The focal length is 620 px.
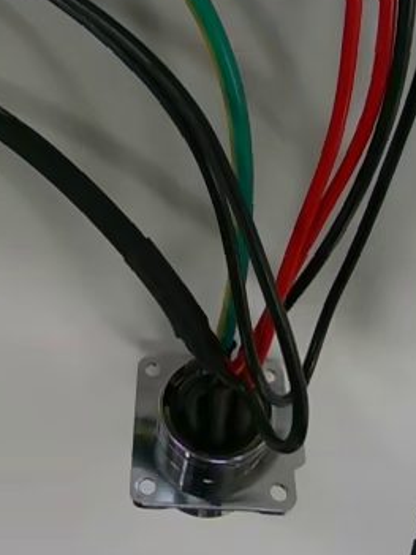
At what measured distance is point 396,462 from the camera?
0.14 meters

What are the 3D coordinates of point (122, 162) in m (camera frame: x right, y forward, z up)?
(-0.015, 0.111, 0.021)

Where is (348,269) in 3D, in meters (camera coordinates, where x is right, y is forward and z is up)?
(0.026, 0.118, 0.002)

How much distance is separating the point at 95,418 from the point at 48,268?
0.04 m

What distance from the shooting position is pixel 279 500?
4.58 inches

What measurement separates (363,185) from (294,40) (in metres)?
0.03

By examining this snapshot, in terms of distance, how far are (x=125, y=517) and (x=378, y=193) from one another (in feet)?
0.35

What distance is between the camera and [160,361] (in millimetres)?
132

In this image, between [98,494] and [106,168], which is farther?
[98,494]

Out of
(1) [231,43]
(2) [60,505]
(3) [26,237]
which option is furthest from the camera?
(2) [60,505]

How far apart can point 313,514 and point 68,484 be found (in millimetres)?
62

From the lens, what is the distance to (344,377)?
0.437 ft

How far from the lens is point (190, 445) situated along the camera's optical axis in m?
0.11

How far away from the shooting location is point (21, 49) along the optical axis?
0.331ft

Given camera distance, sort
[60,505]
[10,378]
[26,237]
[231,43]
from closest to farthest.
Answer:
[231,43] < [26,237] < [10,378] < [60,505]

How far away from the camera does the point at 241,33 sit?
98mm

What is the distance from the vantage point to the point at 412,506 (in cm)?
15.2

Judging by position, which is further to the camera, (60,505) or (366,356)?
(60,505)

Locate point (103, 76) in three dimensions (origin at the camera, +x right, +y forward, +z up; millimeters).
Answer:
(-18, 103, 34)

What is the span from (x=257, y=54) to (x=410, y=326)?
0.199 feet

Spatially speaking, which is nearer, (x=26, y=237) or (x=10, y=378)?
(x=26, y=237)

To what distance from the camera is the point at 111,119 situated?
107mm

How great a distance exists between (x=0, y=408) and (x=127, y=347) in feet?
0.13
